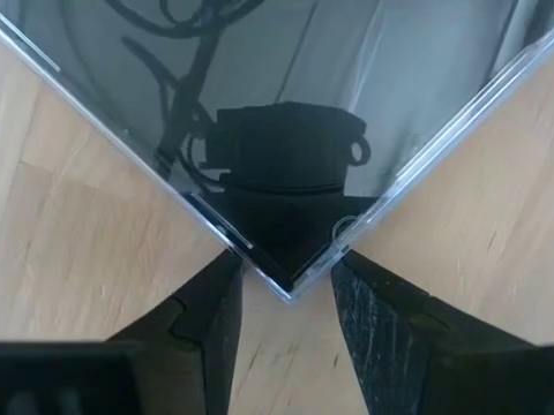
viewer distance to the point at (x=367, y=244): 4.1 inches
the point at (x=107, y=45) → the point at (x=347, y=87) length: 2.5 inches
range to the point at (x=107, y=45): 3.8 inches
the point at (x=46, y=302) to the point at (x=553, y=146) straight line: 5.6 inches
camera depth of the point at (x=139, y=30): 3.8 inches
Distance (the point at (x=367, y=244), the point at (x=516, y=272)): 1.7 inches
